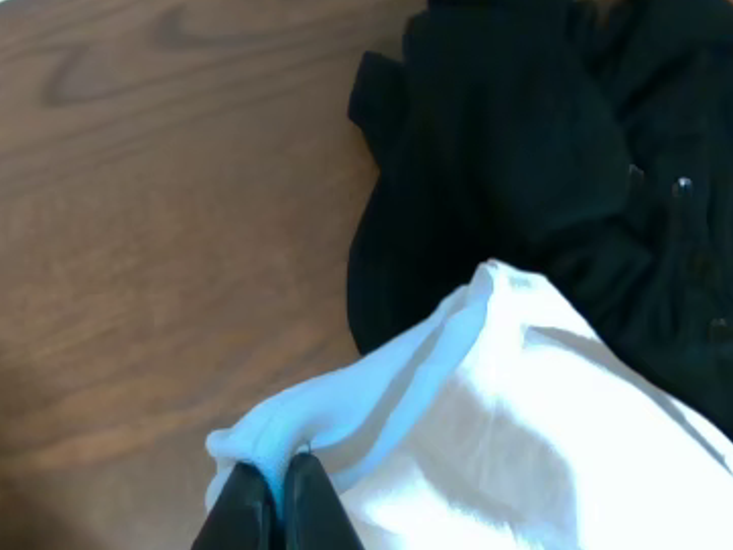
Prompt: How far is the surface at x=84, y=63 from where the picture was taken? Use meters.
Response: Roughly 0.452 meters from the viewpoint.

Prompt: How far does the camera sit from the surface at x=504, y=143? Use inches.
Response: About 13.5 inches from the camera.

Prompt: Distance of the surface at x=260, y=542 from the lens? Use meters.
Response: Approximately 0.069 meters.

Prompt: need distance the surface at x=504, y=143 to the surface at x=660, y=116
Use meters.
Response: 0.103 meters

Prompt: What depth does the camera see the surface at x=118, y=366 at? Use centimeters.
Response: Around 40.9 centimeters.

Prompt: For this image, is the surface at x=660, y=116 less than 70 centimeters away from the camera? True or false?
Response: True.

